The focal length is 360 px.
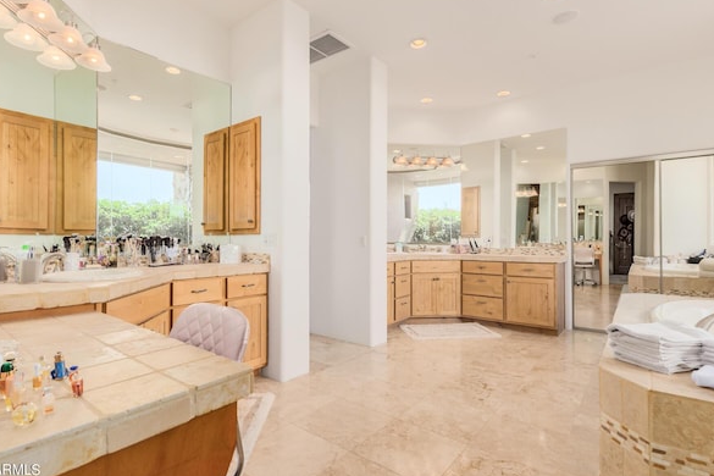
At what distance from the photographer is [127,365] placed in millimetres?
842

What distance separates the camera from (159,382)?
0.74m

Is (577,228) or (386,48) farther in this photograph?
(577,228)

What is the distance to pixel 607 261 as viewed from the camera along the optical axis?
423 centimetres

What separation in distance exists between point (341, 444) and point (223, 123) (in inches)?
108

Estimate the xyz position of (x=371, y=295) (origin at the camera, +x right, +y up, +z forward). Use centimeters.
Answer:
(15, -59, 371)

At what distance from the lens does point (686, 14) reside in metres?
3.02

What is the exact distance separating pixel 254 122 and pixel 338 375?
2208mm

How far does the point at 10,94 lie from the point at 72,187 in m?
0.63

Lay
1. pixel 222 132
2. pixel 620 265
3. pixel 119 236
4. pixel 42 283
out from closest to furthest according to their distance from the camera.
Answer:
1. pixel 42 283
2. pixel 119 236
3. pixel 222 132
4. pixel 620 265

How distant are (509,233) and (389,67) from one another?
8.78 feet

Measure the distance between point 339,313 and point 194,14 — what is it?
311 centimetres

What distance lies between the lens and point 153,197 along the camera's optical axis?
2.94 meters

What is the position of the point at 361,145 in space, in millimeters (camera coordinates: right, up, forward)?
(47, 967, 3762)

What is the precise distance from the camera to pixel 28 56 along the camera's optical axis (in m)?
2.00

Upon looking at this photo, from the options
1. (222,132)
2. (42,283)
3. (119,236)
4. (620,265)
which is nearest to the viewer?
(42,283)

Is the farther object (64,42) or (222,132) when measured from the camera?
(222,132)

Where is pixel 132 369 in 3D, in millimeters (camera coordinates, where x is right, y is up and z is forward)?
(-519, -303, 820)

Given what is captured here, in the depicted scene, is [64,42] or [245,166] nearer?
[64,42]

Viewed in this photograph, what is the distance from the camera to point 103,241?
2.59 m

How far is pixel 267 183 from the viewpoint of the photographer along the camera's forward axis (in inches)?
115

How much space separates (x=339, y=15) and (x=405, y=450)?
3.22 meters

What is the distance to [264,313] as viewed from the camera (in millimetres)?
2879
